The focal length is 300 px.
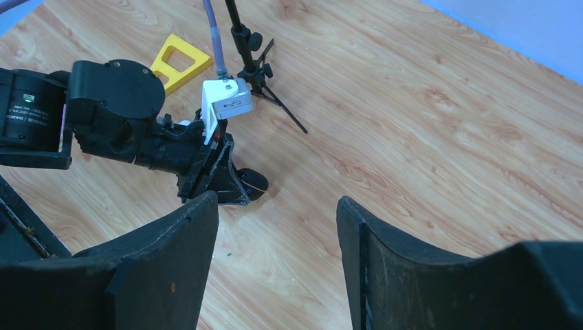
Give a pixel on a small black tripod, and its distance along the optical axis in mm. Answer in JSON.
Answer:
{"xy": [258, 72], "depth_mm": 430}

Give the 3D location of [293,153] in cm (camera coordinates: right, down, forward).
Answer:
(0.9, -1.5, 46.6)

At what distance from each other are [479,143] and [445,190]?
0.096 meters

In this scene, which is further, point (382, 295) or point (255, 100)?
point (255, 100)

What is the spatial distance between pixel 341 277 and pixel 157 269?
0.368 metres

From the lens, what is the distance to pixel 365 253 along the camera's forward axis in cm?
9.1

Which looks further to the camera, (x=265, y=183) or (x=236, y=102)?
(x=265, y=183)

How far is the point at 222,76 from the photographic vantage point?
1.066 feet

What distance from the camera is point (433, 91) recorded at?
48.1cm

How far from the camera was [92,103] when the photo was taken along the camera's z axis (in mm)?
237

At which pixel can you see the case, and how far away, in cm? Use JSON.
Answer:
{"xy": [253, 182], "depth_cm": 40.6}

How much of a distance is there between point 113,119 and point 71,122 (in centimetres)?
3.7

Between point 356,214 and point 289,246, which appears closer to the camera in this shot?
point 356,214

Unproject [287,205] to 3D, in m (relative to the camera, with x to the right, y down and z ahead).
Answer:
(-0.002, 0.063, 0.443)

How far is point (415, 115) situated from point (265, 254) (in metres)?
0.317

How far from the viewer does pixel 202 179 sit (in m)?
0.342

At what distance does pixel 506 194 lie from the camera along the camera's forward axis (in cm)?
42.4

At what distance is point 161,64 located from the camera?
0.519m

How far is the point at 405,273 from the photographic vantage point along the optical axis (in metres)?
0.060
